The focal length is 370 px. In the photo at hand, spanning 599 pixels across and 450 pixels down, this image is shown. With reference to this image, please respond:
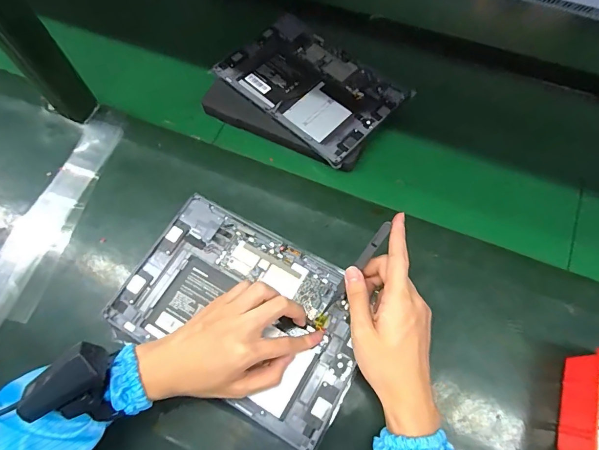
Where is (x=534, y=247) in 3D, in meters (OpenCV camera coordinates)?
(0.304, 0.029, 0.471)

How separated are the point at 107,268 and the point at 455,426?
17.52 inches

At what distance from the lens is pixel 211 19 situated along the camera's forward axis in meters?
0.777

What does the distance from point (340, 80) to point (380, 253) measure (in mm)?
321

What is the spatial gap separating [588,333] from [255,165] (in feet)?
1.486

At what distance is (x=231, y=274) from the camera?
40.9 cm

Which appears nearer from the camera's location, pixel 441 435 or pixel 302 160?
pixel 441 435

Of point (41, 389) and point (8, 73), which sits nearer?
point (41, 389)

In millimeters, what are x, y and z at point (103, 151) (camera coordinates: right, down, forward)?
(-283, -106, 554)

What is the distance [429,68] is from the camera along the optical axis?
65.5 cm

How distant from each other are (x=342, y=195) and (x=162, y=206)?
244 millimetres

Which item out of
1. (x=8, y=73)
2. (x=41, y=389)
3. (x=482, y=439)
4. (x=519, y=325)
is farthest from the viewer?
(x=8, y=73)

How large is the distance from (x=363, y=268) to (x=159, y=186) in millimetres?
327

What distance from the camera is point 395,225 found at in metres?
0.344

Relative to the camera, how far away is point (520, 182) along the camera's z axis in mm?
493

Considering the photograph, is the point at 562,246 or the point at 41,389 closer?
the point at 41,389

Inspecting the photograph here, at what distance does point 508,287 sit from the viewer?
430 millimetres

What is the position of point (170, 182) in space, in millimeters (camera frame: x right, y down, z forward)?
(-181, -60, 532)

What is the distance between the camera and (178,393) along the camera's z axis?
333 millimetres

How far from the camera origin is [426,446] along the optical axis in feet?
0.968

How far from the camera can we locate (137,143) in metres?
0.562

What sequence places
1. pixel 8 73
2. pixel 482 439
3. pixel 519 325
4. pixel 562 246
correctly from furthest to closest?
pixel 8 73 → pixel 562 246 → pixel 519 325 → pixel 482 439

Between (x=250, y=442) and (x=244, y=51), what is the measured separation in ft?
1.771
